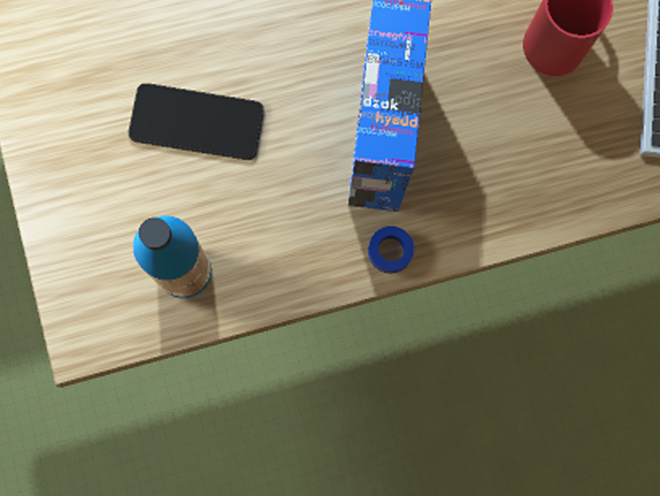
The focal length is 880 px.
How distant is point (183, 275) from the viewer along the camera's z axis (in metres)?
0.94

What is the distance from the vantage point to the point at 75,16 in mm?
1132

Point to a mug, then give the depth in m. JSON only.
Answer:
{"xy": [572, 13], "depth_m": 1.120}

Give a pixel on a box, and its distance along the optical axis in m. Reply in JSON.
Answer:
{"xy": [391, 92], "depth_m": 0.927}

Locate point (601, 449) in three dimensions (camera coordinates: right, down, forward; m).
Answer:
(0.574, 0.427, 1.820)

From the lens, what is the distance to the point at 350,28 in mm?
1137

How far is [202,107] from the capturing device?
1.10 metres

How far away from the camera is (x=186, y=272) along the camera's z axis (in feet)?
3.07

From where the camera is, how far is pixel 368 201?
1.05 m

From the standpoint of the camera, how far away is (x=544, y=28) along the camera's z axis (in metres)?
1.05

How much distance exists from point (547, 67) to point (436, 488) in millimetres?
1004

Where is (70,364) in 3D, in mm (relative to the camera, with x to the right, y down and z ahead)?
(-302, 136, 1041)

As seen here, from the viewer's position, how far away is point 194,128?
3.595 ft
